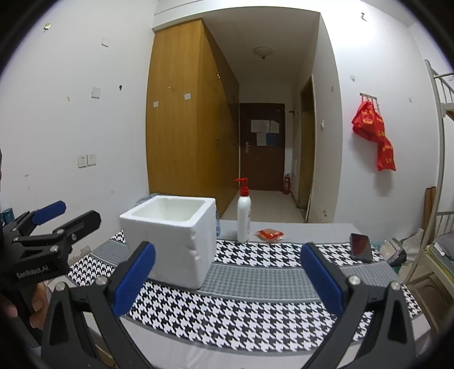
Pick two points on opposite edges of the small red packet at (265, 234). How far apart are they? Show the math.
Actual span ~ 8.8 cm
Edges: (255, 232), (281, 238)
Apparent span = sqrt((281 - 255)**2 + (238 - 232)**2) = 27 px
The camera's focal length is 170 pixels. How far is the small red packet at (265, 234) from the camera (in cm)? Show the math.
Distance = focal length * actual span / apparent span = 170 * 8.8 / 27 = 55.4 cm
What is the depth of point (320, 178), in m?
1.742
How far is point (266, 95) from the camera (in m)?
3.468
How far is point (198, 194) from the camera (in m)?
1.650
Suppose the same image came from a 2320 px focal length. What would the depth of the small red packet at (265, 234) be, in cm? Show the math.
Distance = focal length * actual span / apparent span = 2320 * 8.8 / 27 = 756.1 cm
